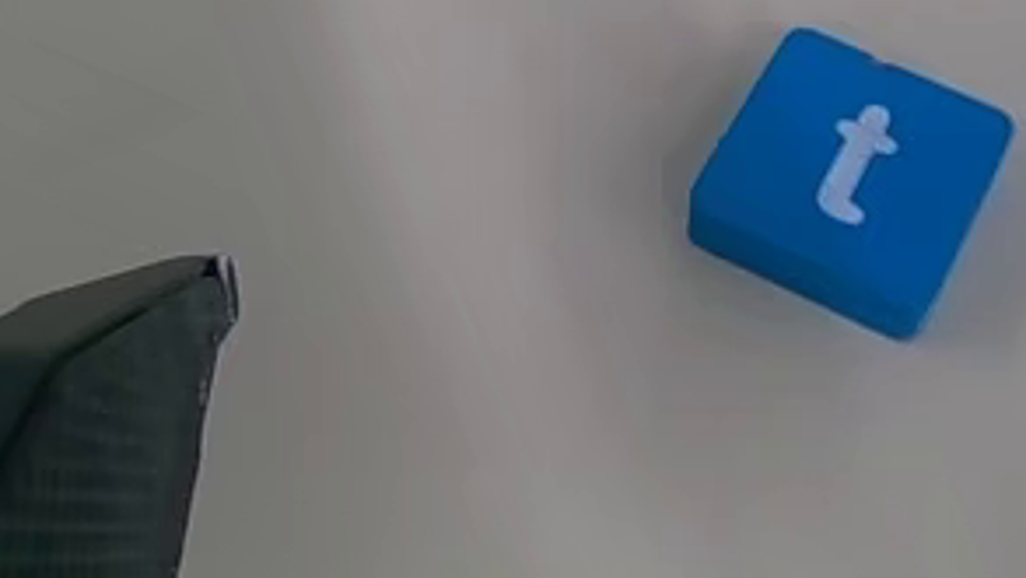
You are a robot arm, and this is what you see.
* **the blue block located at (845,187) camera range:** 17.5 cm
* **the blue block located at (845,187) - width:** 3.3 cm
